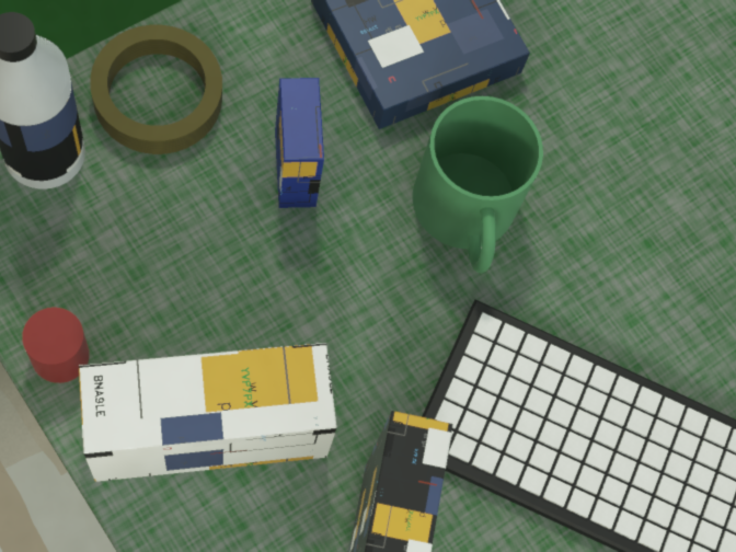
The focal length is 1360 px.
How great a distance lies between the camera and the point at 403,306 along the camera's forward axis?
1049 millimetres

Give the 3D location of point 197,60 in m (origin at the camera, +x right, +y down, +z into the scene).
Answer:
(-0.135, -0.170, 1.079)

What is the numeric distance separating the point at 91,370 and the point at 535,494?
332mm

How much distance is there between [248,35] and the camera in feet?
3.66

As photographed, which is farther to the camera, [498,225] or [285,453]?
[498,225]

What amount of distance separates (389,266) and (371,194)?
0.204 ft

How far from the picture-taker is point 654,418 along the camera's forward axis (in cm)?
102.3

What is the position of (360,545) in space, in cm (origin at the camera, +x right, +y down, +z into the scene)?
(-0.4, 17.1, 86.2)

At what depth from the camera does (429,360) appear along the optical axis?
103.5cm

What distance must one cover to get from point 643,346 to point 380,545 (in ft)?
1.09

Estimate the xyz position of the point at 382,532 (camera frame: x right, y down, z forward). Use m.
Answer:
(0.009, 0.155, 0.824)

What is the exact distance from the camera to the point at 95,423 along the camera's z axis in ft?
2.95

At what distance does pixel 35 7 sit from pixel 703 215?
2.559ft

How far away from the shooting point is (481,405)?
101.0 centimetres

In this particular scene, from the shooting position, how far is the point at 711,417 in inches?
40.48

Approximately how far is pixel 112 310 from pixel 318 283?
15.6 cm

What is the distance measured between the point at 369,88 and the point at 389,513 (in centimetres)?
38.4

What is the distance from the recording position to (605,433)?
101.2 centimetres

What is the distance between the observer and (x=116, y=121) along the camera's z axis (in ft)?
3.45
